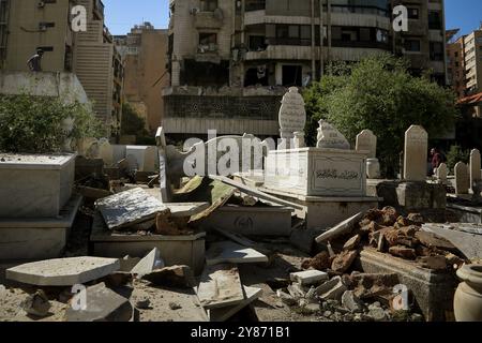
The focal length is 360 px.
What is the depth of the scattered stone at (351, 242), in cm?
509.8
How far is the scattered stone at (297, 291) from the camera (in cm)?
418.0
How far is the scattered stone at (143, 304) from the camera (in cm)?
301.0
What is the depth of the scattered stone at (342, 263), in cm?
483.4
